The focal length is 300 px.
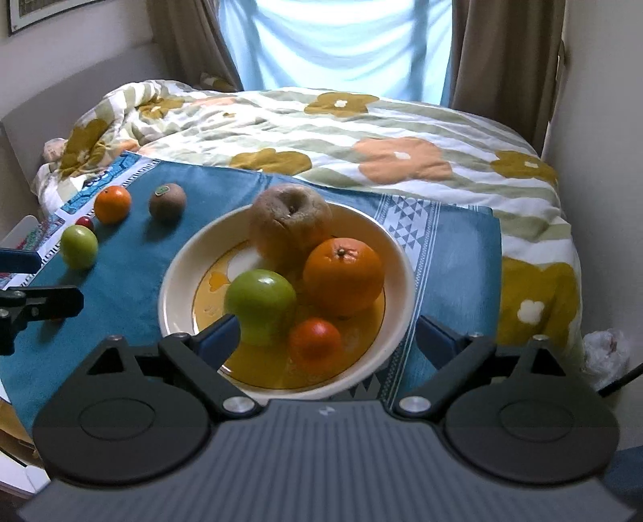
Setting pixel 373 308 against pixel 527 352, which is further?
pixel 373 308

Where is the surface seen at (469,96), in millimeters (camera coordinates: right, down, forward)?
(662, -689, 1130)

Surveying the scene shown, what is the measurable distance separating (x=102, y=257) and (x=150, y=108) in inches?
48.25

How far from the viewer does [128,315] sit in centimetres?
23.7

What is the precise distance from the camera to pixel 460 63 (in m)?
1.059

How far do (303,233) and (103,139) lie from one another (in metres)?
1.177

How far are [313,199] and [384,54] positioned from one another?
1.434m

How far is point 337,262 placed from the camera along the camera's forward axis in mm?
209

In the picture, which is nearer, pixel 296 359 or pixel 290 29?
pixel 296 359

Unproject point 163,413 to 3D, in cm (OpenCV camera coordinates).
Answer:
(-3.3, 3.4, 4.8)

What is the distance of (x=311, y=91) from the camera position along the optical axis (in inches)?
48.32

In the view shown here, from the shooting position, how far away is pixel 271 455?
4.2 cm

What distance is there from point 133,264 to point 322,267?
227mm

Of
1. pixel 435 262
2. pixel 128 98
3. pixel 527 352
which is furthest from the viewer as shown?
pixel 128 98

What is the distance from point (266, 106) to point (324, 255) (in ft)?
3.744

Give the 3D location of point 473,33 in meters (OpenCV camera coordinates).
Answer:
(0.629, -0.903, 0.913)

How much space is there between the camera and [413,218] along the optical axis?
0.321m

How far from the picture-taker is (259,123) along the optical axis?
104.7cm

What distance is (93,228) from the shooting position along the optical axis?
0.330m

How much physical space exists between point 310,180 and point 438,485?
2.402ft

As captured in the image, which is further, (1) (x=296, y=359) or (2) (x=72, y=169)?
(2) (x=72, y=169)

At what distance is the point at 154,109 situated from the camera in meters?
1.158

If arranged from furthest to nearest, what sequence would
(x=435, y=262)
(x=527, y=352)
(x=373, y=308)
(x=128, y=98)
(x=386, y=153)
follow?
(x=128, y=98) → (x=386, y=153) → (x=435, y=262) → (x=373, y=308) → (x=527, y=352)
